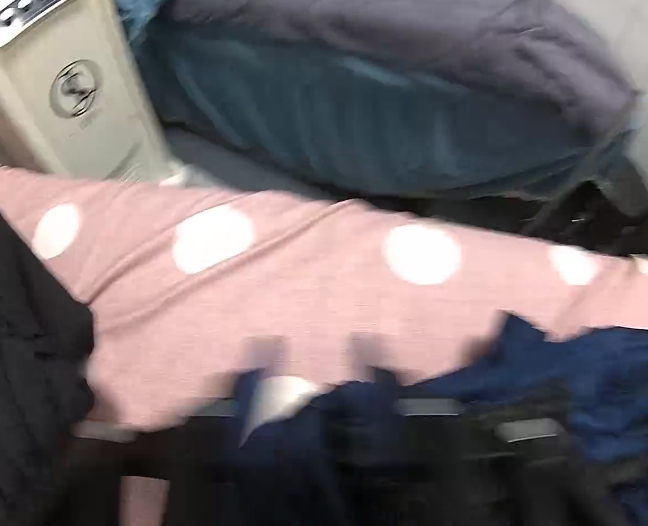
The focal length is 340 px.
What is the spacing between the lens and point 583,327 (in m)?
0.287

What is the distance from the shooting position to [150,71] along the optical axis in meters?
0.989

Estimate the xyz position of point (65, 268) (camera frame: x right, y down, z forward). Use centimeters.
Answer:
(-26.0, 0.7, 27.7)

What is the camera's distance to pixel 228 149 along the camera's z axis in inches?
47.19

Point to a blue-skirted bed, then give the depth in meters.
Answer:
(375, 103), 0.718 meters

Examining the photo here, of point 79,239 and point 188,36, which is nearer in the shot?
point 79,239

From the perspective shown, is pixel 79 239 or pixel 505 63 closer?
pixel 79 239

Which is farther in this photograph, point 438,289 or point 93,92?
point 93,92

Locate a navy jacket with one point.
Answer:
(597, 397)

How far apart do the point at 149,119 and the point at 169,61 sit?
27.3 centimetres

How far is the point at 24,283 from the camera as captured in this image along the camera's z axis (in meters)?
0.180

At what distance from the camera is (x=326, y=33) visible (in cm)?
61.8

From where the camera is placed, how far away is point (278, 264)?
291mm

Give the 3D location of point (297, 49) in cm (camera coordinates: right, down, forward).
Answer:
(-5.9, -49.6, 69.1)

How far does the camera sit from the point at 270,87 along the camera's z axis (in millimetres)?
841

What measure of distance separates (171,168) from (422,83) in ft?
2.760

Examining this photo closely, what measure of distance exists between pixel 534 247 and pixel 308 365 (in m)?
0.269

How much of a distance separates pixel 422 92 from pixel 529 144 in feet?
0.817

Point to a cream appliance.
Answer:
(41,64)

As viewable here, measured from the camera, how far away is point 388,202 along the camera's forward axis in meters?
1.045
